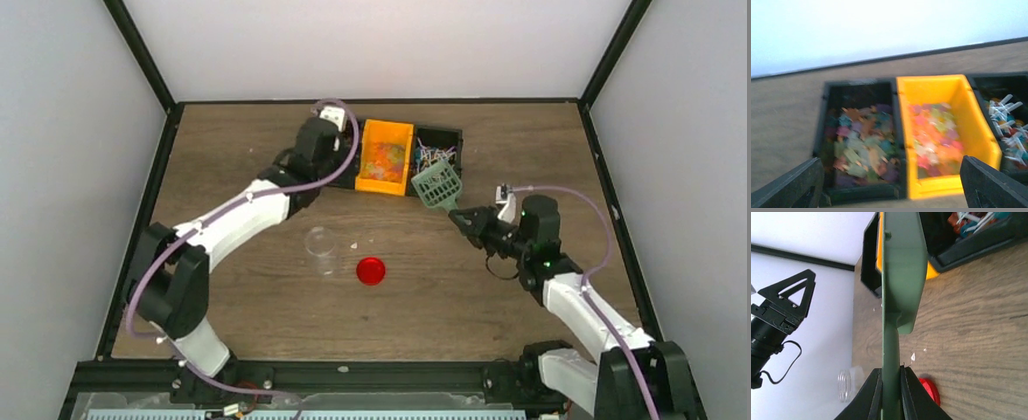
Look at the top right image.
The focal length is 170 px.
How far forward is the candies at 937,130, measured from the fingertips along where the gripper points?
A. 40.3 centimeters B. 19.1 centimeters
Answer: B
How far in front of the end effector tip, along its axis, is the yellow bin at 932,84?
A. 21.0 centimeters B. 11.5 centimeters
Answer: A
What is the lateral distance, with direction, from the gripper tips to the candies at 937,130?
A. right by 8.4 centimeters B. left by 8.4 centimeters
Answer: A
